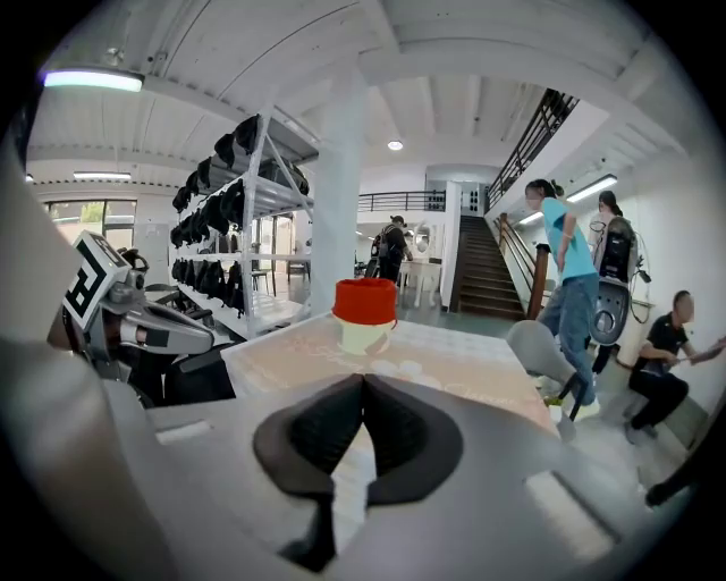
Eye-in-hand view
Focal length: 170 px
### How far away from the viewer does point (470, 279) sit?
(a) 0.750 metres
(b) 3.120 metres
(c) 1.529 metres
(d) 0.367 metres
b

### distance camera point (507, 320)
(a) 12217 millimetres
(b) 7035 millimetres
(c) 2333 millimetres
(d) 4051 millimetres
c

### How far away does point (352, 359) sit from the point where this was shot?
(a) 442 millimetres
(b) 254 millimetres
a

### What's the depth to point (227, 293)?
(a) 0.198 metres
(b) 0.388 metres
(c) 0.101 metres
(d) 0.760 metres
d

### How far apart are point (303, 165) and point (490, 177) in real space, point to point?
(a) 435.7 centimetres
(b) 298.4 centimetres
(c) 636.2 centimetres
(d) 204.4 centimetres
c

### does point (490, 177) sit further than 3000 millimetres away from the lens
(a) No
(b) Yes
b

